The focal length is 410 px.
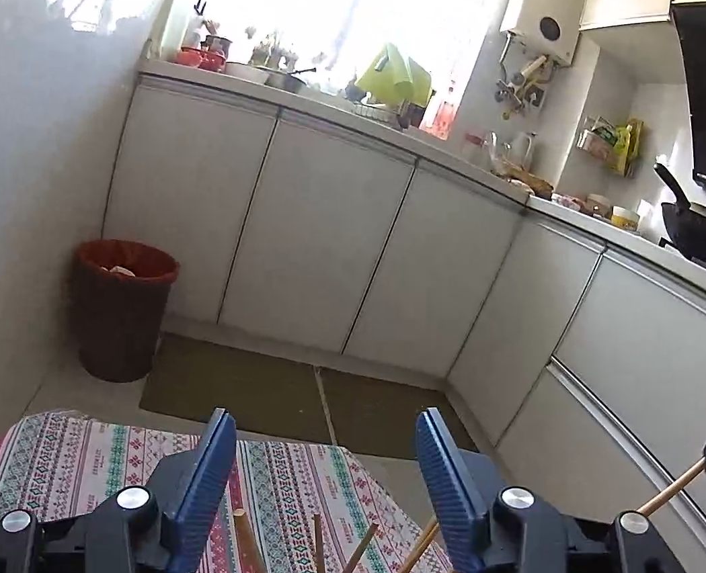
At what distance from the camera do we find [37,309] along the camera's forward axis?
0.663 metres

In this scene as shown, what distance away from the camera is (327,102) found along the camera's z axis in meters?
1.445

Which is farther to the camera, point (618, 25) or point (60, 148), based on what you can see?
point (618, 25)

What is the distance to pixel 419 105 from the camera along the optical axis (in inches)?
53.78

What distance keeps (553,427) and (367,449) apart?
18.65 inches

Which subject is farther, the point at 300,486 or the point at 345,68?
the point at 345,68

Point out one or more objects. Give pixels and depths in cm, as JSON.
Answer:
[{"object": "patterned cloth", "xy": [74, 482], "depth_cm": 34.2}, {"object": "red-lined waste bin", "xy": [124, 314], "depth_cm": 80.8}]

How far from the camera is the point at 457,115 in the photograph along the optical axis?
1566 millimetres

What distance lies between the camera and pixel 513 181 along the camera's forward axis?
1.218m

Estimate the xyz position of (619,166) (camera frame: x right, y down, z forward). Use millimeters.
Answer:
(1034, -480, 1322)

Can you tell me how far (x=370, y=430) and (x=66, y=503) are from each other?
0.862 m

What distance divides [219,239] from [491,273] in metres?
0.814

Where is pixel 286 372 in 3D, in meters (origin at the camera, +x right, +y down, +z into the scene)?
(-0.197, 0.253, 1.199)

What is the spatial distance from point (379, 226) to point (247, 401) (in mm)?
586

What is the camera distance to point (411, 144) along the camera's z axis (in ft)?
3.485

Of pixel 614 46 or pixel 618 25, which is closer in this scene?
pixel 618 25

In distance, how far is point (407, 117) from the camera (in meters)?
1.478

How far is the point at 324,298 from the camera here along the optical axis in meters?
1.186
